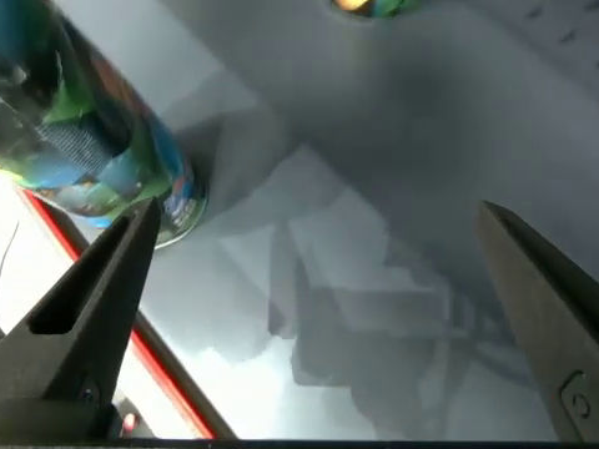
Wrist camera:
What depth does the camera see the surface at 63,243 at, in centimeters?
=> 24.6
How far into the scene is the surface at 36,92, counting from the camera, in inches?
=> 4.1
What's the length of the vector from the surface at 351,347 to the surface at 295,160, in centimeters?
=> 11.9
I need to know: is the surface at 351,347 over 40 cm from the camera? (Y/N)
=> N
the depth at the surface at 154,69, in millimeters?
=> 276
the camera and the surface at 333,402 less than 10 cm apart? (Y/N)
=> N
